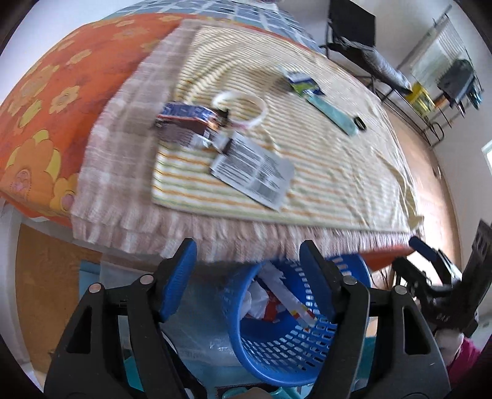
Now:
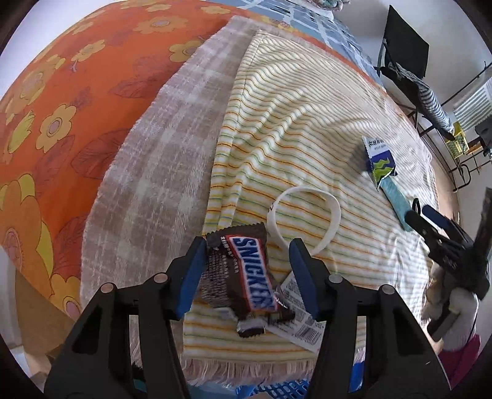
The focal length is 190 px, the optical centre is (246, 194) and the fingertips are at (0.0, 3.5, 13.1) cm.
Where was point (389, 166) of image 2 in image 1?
[311, 86]
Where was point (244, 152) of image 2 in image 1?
[192, 82]
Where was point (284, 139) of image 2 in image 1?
[220, 75]
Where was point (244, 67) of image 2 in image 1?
[192, 47]
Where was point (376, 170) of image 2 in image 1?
[298, 88]
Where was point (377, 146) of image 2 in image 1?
[298, 75]
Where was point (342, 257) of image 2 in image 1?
[277, 134]
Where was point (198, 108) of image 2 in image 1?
[163, 69]
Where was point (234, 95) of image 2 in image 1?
[186, 59]
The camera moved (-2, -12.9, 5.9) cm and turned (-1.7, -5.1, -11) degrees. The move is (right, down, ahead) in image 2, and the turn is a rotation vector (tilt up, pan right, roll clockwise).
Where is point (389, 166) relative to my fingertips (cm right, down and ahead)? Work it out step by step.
In image 1: (311, 86)
Lens distortion: too large to triangulate
Depth ≈ 19.7 cm
Right of the camera ≈ 18.8 cm
Down from the camera ≈ -3.7 cm
From the fingertips = (right, down, depth) − fingertips = (18.8, -3.7, 19.7) − (0.0, 3.5, 13.1) = (18.8, -7.2, 6.6) cm
Between the fingers? no
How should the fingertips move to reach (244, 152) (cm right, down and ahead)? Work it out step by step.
In image 1: (192, 82)
Lens distortion: too large to triangulate
Depth ≈ 15.5 cm
Right of the camera = (x − centre x) × depth ÷ focal length = (244 − 246) × 15.5 ÷ 190 = -0.2 cm
Down from the camera = (y − centre y) × depth ÷ focal length = (152 − 194) × 15.5 ÷ 190 = -3.4 cm
From the fingertips = (right, down, depth) − fingertips = (-0.2, -3.4, 15.5) − (0.0, 3.5, 13.1) = (-0.2, -6.9, 2.4) cm
Between the fingers? no
